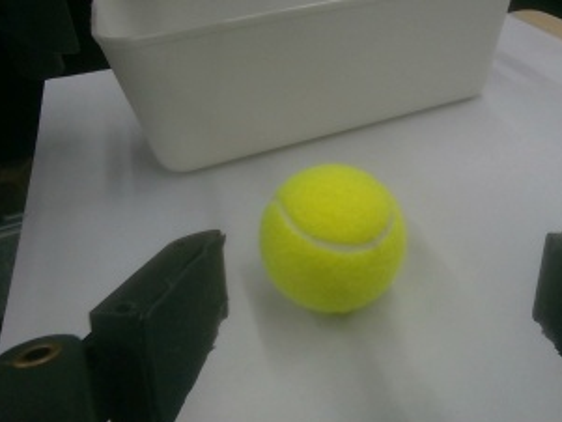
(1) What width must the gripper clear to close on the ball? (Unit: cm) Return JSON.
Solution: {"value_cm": 6.1}
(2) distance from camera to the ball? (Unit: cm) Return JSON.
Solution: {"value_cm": 15.7}
